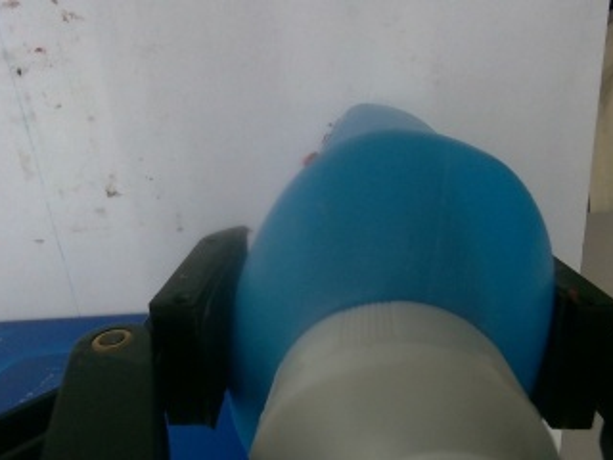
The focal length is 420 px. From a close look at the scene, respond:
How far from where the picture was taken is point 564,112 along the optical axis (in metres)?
0.192

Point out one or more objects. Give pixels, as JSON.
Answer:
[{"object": "ribbed white cap", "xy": [401, 382]}]

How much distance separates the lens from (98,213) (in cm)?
23.1

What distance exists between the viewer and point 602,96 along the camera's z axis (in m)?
0.304

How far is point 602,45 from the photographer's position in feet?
0.599

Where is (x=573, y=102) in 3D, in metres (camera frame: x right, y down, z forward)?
(0.126, -0.060, 0.190)

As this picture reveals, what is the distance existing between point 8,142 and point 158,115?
0.085 m

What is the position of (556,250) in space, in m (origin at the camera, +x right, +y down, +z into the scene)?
(0.130, 0.011, 0.211)

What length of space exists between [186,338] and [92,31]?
19.4cm

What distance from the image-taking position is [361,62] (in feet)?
0.643

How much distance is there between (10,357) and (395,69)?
0.238 metres

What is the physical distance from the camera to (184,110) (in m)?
0.211

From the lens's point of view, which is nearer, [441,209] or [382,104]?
[441,209]

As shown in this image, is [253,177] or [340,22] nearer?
[340,22]

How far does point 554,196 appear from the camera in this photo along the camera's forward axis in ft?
0.666

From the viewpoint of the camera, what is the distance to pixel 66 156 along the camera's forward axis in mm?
224

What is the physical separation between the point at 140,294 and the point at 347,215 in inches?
8.07

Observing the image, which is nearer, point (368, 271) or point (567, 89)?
point (368, 271)
